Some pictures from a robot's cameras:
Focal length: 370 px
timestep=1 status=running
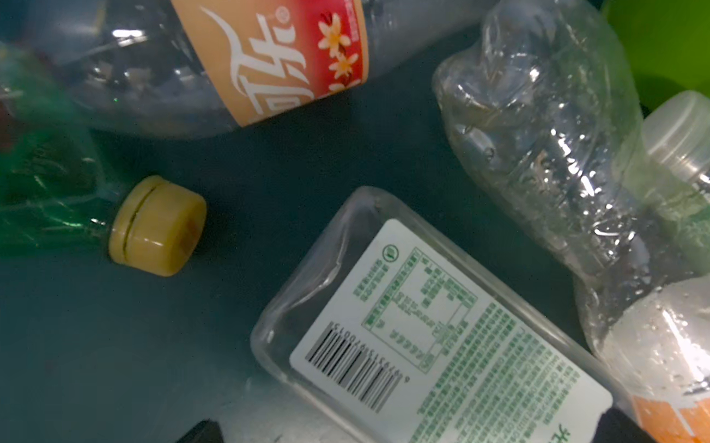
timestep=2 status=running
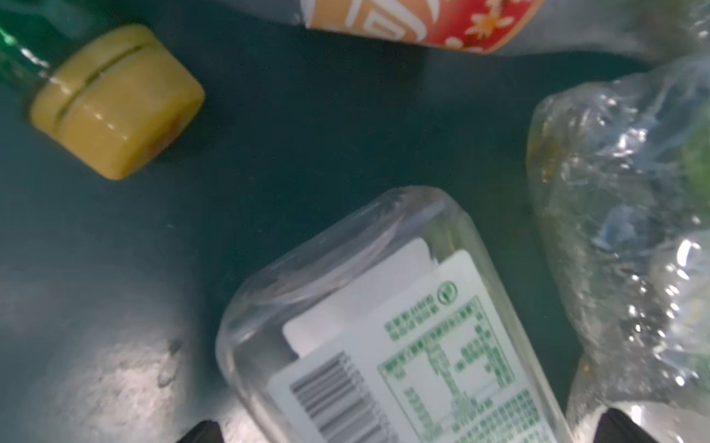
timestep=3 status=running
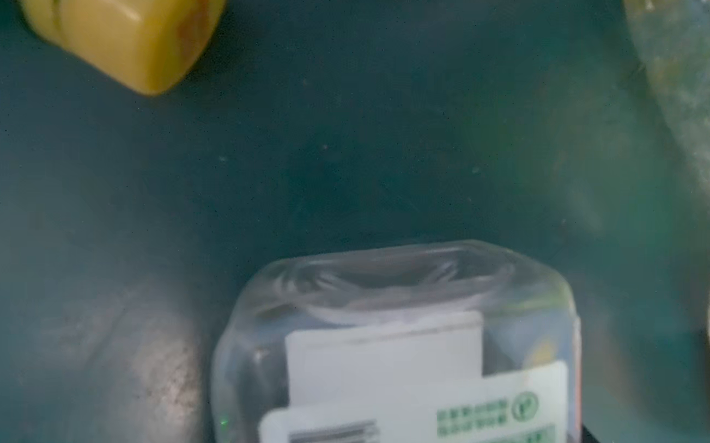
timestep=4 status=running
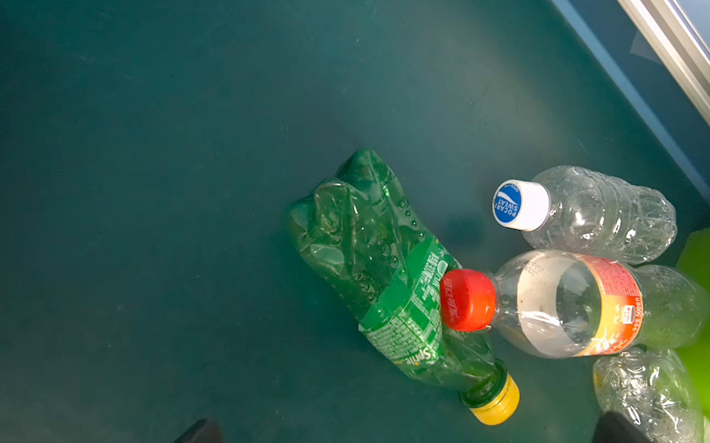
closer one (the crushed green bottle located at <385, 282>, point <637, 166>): crushed green bottle located at <385, 282>
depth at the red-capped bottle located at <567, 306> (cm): 17.5
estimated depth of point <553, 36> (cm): 34.1
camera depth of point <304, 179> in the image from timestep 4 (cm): 20.9
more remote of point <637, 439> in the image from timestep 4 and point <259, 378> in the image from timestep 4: point <259, 378> in the image from timestep 4
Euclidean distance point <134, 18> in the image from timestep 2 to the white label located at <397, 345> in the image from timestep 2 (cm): 10.2
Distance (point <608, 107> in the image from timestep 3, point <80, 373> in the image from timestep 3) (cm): 14.9
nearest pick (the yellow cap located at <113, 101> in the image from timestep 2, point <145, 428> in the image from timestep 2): yellow cap located at <113, 101> in the image from timestep 2
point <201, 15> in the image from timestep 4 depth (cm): 21.1
